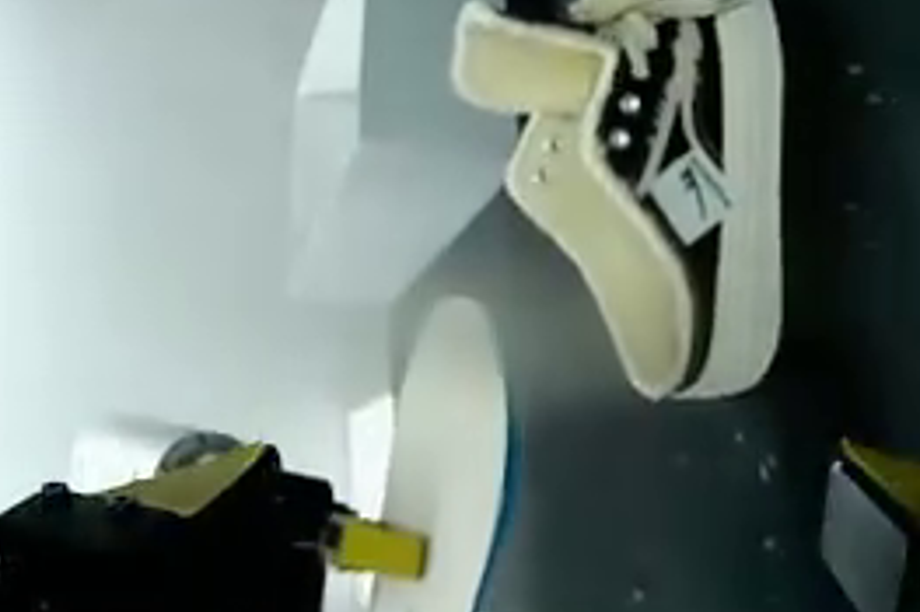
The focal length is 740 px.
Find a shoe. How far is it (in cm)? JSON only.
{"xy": [645, 166], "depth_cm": 32.8}
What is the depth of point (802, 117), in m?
0.341
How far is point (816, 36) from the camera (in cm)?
33.6
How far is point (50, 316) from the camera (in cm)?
141.3
